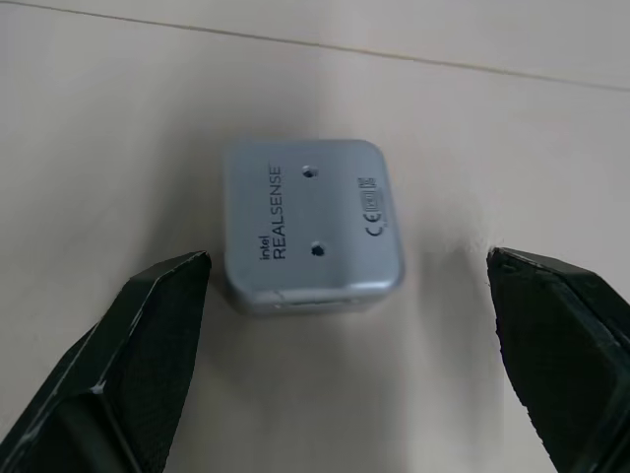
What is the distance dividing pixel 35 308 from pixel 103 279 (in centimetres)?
1.6

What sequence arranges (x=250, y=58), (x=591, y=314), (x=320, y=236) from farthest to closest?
(x=250, y=58)
(x=320, y=236)
(x=591, y=314)

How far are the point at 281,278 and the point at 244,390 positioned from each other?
29 mm

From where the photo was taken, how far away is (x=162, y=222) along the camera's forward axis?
107 mm

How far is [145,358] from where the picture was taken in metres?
0.064

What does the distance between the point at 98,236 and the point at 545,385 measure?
109 mm

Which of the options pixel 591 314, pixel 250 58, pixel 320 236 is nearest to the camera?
pixel 591 314

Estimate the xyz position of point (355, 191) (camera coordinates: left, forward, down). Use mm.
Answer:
(-11, 96, -11)

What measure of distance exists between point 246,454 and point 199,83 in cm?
11.4

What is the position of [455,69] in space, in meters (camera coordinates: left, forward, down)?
(-0.058, 0.154, -0.066)

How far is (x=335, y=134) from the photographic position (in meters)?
0.131

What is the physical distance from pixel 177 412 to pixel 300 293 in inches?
1.31

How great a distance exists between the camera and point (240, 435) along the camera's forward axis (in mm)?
86

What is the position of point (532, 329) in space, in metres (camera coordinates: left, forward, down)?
(-0.044, 0.077, 0.019)

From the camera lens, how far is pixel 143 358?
6.4cm

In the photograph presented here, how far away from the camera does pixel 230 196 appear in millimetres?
92

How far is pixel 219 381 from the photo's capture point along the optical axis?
3.56 inches

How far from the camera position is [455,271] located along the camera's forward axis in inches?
4.33

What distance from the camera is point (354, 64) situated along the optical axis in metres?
0.148

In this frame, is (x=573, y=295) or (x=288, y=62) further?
(x=288, y=62)

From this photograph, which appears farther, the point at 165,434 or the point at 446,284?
the point at 446,284

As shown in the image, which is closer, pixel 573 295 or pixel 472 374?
pixel 573 295
